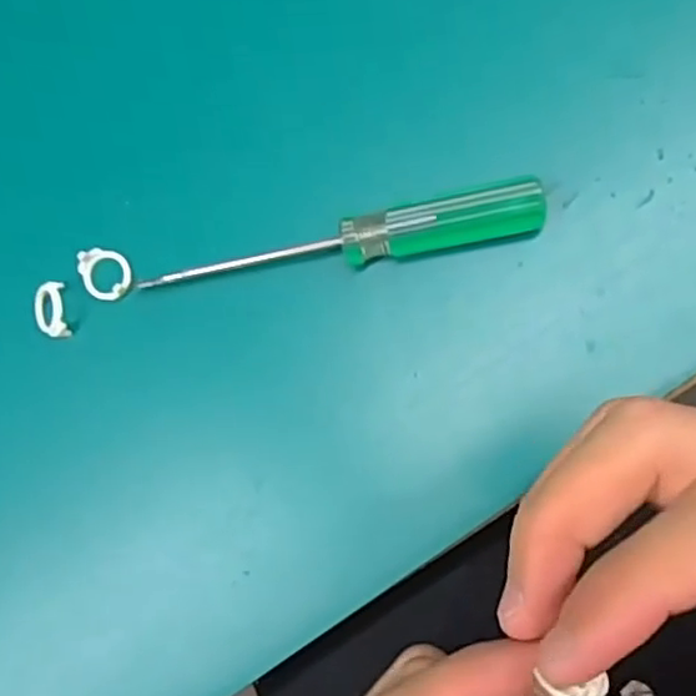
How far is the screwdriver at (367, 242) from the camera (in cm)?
21.5
